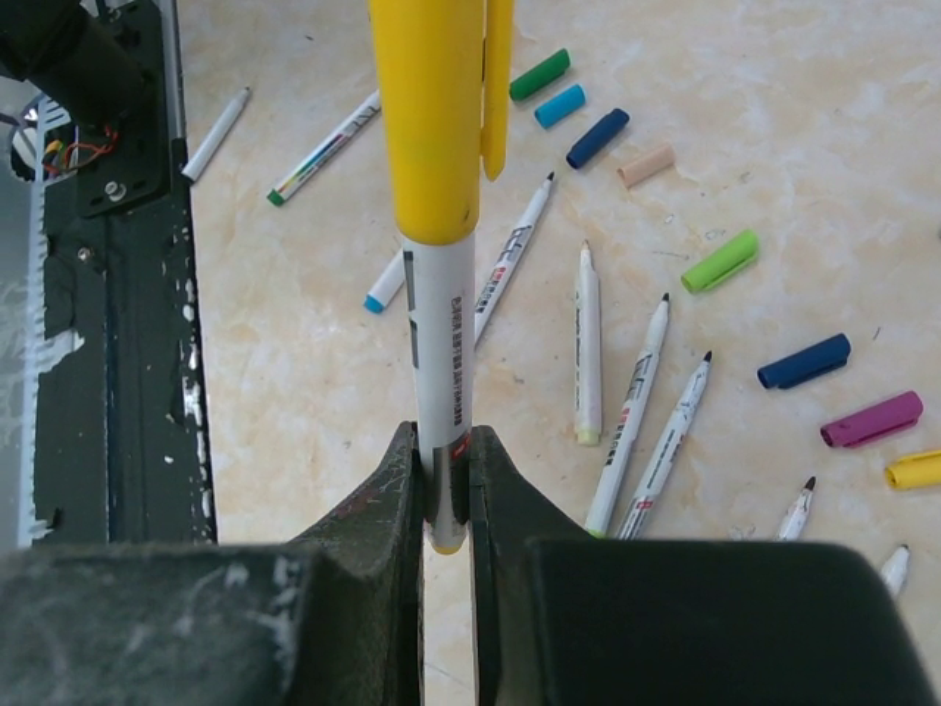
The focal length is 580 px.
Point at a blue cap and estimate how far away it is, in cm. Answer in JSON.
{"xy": [825, 356], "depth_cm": 26.8}
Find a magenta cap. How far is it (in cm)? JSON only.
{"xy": [893, 415], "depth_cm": 25.4}
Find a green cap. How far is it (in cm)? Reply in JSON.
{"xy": [740, 250], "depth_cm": 29.3}
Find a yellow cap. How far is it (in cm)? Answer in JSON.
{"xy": [919, 469], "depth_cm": 24.6}
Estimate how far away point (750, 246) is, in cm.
29.2
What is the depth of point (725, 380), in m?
0.284
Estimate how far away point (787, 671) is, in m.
0.030
